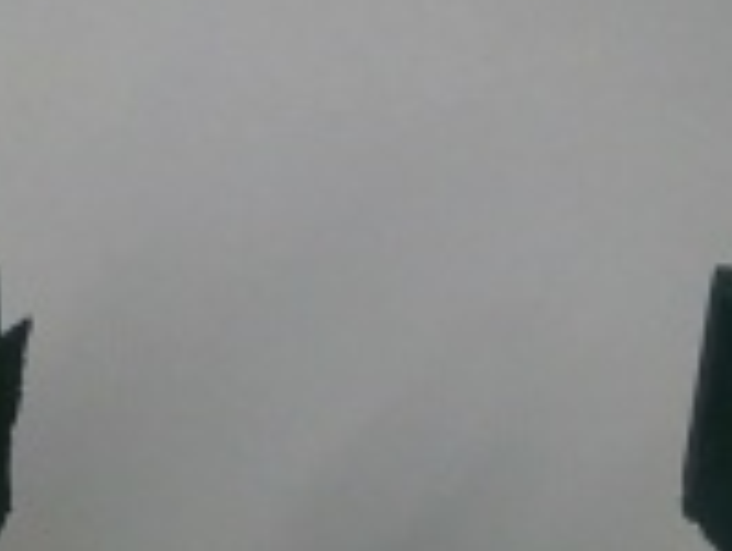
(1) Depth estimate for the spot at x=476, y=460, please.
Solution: The spot at x=476, y=460 sits about 19.0 centimeters away.
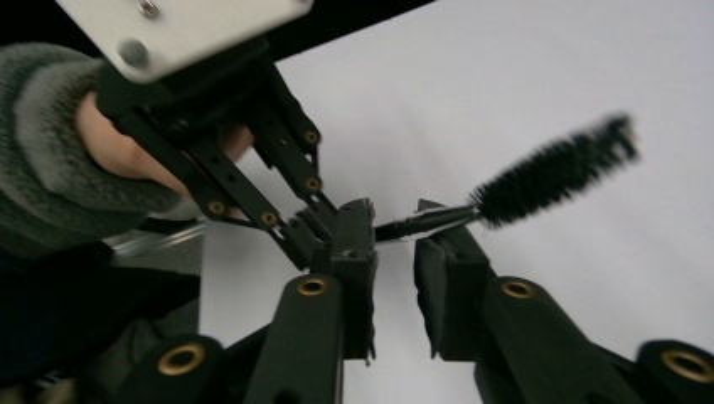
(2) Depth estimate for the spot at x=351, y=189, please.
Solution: The spot at x=351, y=189 sits about 29.3 centimeters away.
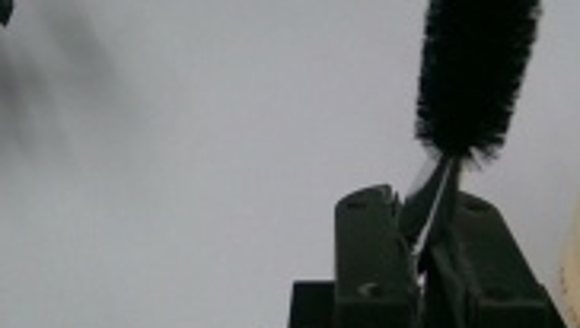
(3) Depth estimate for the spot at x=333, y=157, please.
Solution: The spot at x=333, y=157 sits about 34.6 centimeters away.
